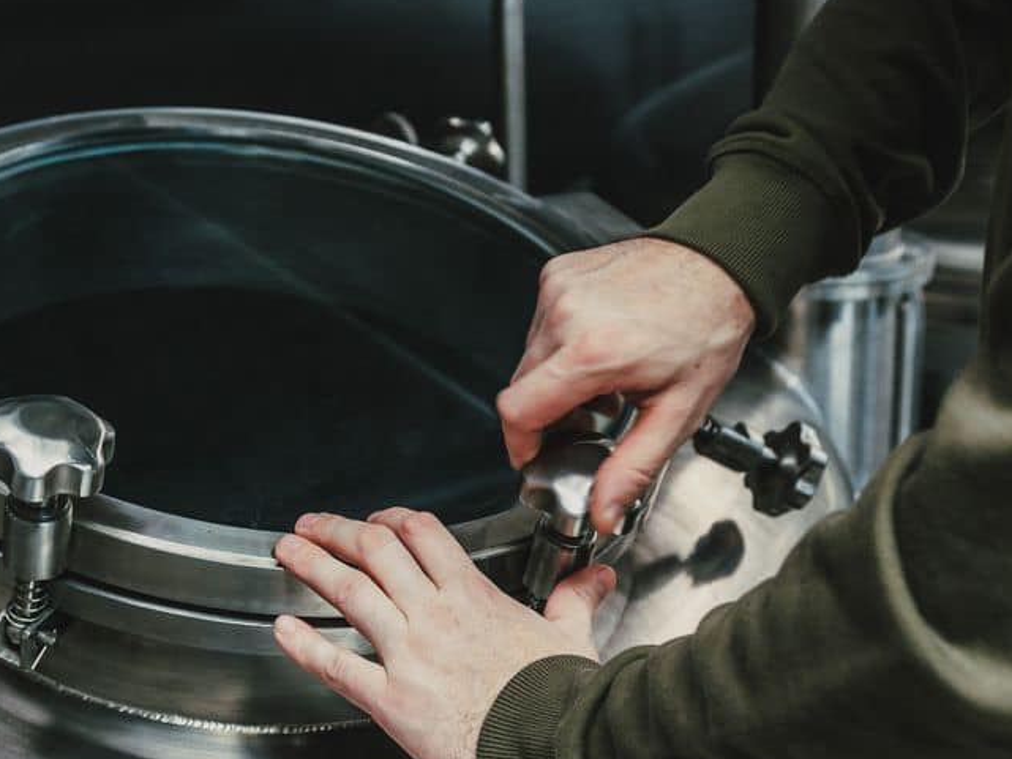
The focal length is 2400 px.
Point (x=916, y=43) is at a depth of one hundred sixteen centimetres.
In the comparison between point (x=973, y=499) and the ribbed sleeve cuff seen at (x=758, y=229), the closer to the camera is point (x=973, y=499).
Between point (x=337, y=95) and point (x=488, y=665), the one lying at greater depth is point (x=337, y=95).
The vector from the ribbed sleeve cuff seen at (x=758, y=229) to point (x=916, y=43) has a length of thirteen centimetres.
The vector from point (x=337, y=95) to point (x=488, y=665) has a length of one hundred forty-one centimetres.
